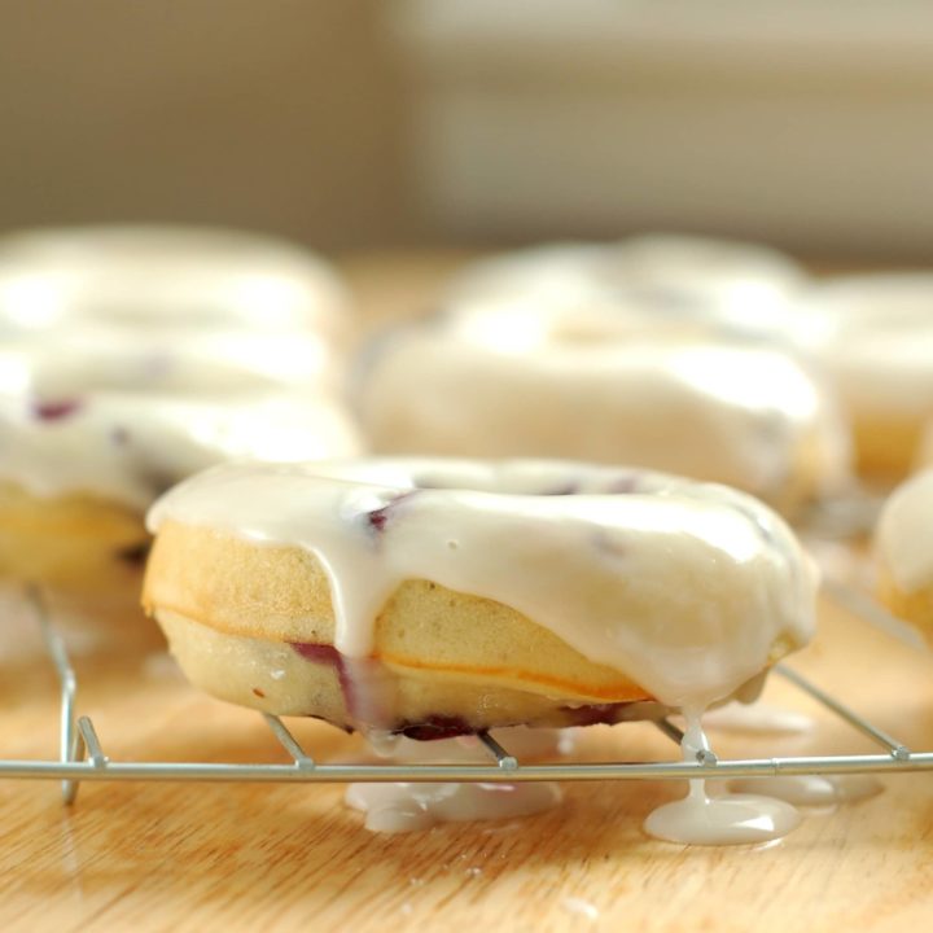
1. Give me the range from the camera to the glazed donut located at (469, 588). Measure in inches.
11.7 in.
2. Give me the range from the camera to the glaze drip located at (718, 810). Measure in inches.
11.8 in.
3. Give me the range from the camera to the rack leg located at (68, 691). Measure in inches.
12.9 in.
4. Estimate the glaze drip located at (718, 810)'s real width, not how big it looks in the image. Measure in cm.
1.5 cm.
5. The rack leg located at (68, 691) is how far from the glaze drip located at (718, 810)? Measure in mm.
85 mm.
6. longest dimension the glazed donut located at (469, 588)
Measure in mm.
78 mm.
